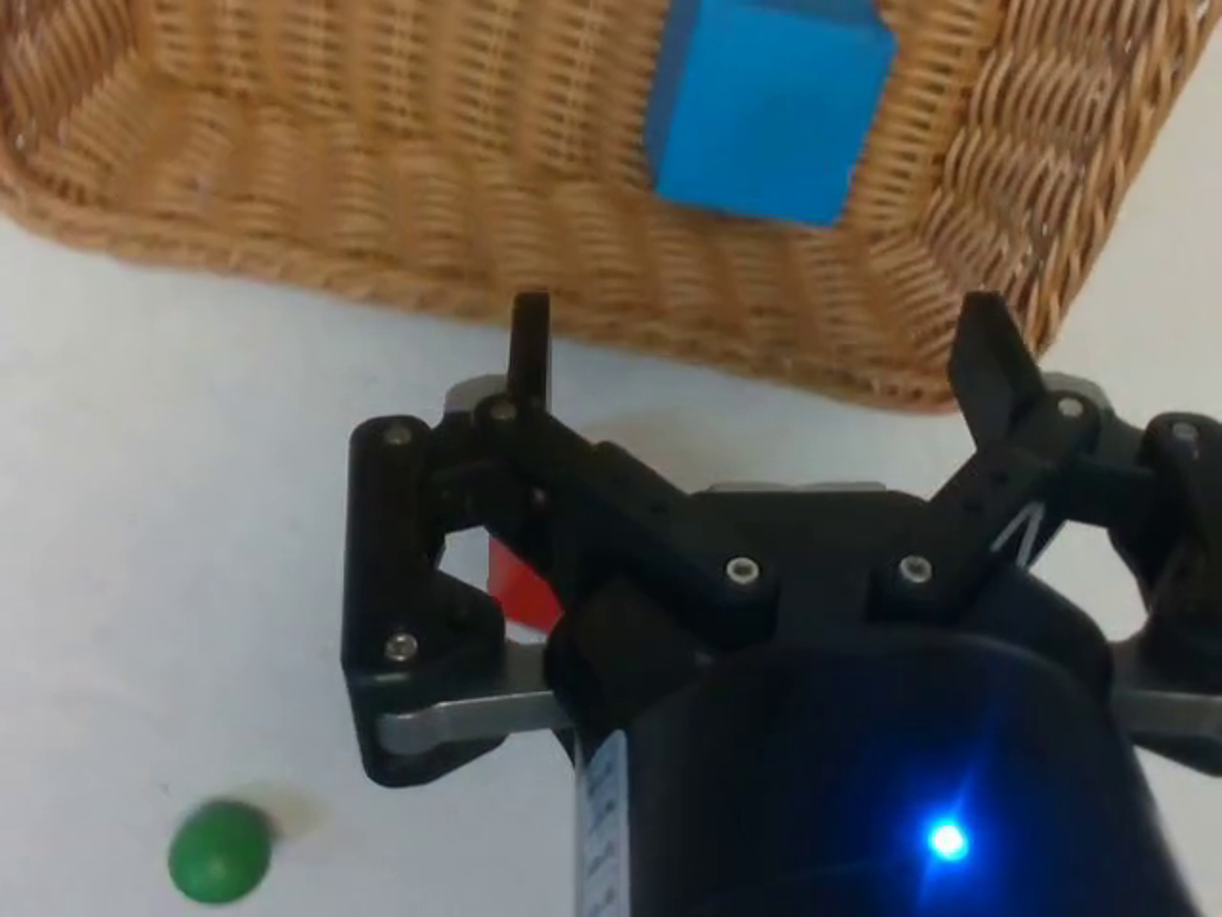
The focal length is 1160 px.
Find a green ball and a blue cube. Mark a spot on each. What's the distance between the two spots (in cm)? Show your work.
Green ball: pixel (222, 845), depth ≈ 50.6 cm
Blue cube: pixel (770, 85), depth ≈ 28.3 cm
Offset in the image plane ≈ 32.7 cm
Depth offset = 50.6 - 28.3 = 22.3 cm
Straight-line distance = √(offset in the image plane² + depth offset²) = √(32.7² + 22.3²) = 39.6 cm
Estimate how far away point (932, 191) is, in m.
0.358
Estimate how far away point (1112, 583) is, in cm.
48.0
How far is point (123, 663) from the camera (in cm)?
47.8
